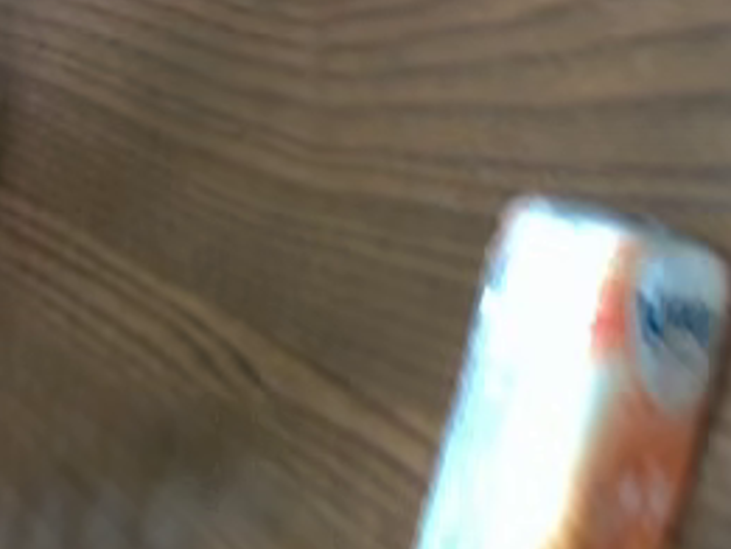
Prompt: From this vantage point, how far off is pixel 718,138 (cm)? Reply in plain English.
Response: Pixel 718,138 appears at a camera distance of 17.0 centimetres.

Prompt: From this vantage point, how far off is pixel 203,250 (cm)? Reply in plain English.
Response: Pixel 203,250 appears at a camera distance of 27.3 centimetres.

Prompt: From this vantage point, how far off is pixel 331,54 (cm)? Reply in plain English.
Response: Pixel 331,54 appears at a camera distance of 24.5 centimetres.

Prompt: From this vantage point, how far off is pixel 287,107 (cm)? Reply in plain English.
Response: Pixel 287,107 appears at a camera distance of 25.5 centimetres.

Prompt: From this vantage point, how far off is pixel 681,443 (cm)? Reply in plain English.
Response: Pixel 681,443 appears at a camera distance of 15.2 centimetres.

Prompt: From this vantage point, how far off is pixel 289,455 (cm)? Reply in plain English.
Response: Pixel 289,455 appears at a camera distance of 24.1 centimetres.

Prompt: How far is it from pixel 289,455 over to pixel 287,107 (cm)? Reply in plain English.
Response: distance from pixel 289,455 to pixel 287,107 is roughly 9.2 centimetres

